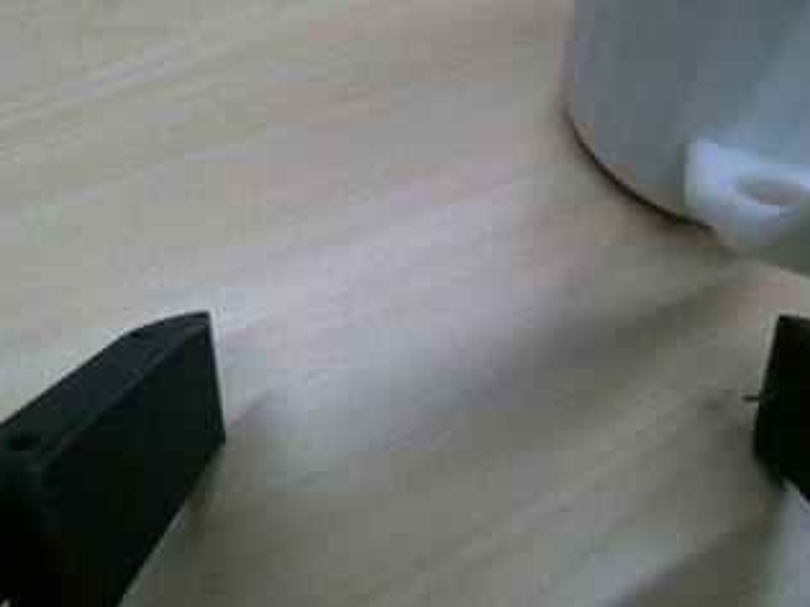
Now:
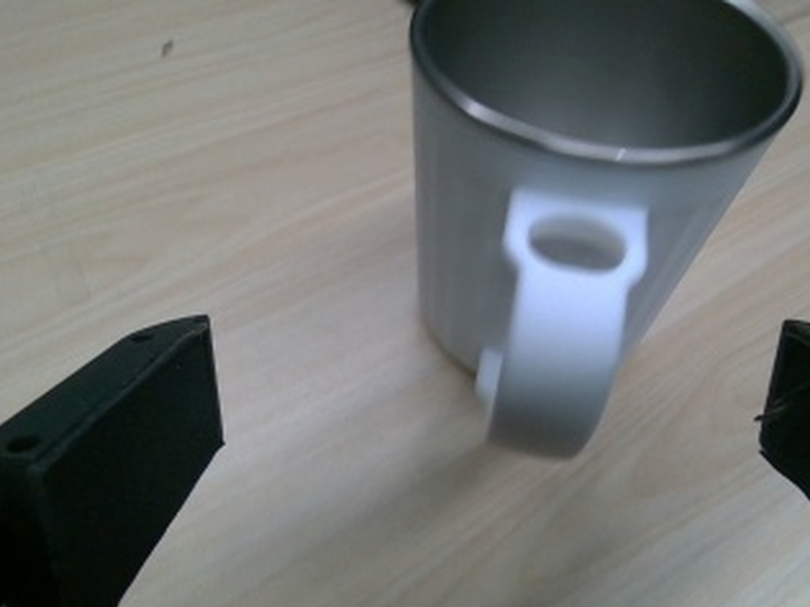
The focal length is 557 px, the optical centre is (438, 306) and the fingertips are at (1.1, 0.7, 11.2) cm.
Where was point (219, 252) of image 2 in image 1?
[273, 27]
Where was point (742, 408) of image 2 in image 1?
out of view
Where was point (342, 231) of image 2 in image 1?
[448, 12]
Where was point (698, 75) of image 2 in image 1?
out of view
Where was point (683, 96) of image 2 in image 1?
out of view
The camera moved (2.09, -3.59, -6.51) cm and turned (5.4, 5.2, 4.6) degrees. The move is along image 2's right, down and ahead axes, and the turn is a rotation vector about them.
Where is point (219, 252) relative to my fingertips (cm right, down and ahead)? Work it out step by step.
Match in image 1: (273, 27)
Lens distortion: small
With the camera's turn undone = (273, 27) rotated by (-5.4, -5.2, -4.6) degrees = (205, 98)
Parallax in y = 98 - 252 = -154 px
Pixels from centre = 98 - 306 = -208 px
Depth = (focal length × move down - pixels from centre × move ahead) / parallax = (557 × (-3.59) - (-208) × (-6.51)) / (-154) = (-1999.63 - 1354.08) / (-154) = -3353.71 / (-154) = 21.8 cm
Right of the camera = (x - centre x) × depth / focal length = (219 - 438) × 21.8 / 557 = -8.6 cm
Down from the camera = (y - centre y) × depth / focal length = (252 - 306) × 21.8 / 557 = -2.1 cm
Offset = (right, down, depth) - fingertips = (-8.6, -2.1, 21.8) - (1.1, 0.7, 11.2) = (-9.7, -2.8, 10.6) cm
If I closed now, would that point be between the fingertips? no
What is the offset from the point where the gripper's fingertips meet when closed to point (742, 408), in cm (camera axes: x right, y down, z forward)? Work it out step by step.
Match in image 1: out of view, so can't triangulate
Depth by eye ≈ 18.5 cm
Right of the camera = (x - centre x) × depth / focal length = (742 - 438) × 18.5 / 557 = 10.1 cm
Down from the camera = (y - centre y) × depth / focal length = (408 - 306) × 18.5 / 557 = 3.4 cm
Offset = (right, down, depth) - fingertips = (10.1, 3.4, 18.5) - (1.1, 0.7, 11.2) = (9.0, 2.7, 7.3) cm
If I closed now, would that point be between the fingertips? no
